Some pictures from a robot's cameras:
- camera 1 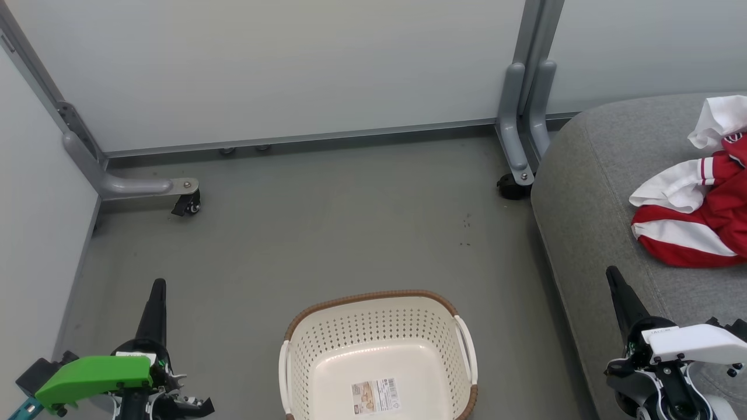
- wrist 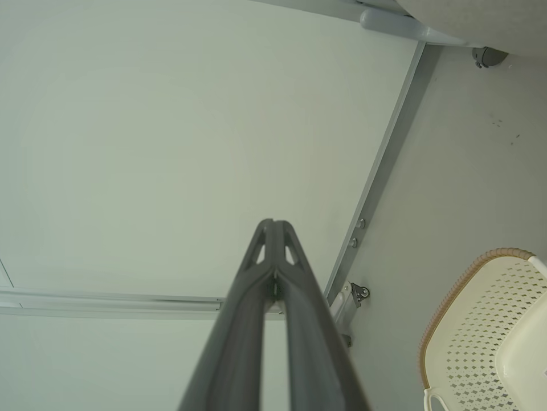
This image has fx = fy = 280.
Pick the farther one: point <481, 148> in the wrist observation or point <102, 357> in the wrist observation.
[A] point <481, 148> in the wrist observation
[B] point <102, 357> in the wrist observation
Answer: B
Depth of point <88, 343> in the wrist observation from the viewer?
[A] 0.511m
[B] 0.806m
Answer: B
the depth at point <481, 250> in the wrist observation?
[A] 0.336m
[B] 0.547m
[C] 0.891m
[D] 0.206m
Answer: B
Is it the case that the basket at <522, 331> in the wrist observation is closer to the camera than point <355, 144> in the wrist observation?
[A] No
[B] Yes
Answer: B
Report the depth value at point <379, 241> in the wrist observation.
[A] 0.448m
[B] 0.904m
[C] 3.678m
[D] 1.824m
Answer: B
